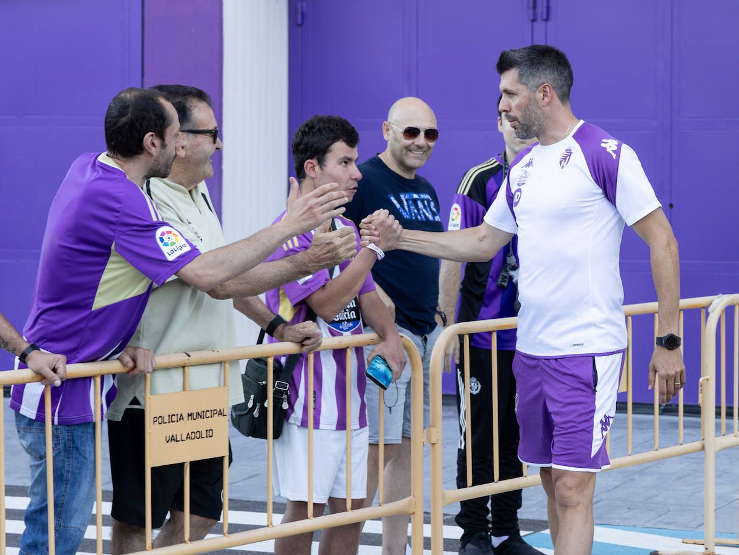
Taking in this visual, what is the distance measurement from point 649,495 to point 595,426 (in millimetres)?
5118

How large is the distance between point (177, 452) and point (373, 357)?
3.63 ft

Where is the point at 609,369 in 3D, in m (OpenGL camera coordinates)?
(0.96, -0.37, -8.86)

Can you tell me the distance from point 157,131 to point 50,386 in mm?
1098

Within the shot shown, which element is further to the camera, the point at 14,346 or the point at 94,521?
the point at 94,521

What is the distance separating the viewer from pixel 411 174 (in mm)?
11474

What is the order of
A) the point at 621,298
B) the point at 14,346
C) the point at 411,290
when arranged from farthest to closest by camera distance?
the point at 411,290 → the point at 621,298 → the point at 14,346

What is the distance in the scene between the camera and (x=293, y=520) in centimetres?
908

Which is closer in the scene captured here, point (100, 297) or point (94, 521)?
point (100, 297)

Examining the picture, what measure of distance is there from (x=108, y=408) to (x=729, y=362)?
11.0 meters

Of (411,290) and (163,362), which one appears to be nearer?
(163,362)

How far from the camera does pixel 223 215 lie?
751 inches

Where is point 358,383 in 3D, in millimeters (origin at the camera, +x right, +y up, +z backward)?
(-45, -440, -9214)

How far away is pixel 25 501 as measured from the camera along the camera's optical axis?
1372 cm

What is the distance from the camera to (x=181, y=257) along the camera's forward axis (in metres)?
7.79

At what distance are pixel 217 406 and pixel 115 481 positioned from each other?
49cm

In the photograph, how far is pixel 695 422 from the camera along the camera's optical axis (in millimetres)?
17845

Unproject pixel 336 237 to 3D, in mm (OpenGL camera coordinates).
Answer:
(-122, 148, -8288)

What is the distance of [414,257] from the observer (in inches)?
440

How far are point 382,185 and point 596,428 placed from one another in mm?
2733

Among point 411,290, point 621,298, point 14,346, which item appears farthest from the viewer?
point 411,290

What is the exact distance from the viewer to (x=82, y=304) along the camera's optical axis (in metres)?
7.83

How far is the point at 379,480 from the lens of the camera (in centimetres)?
951
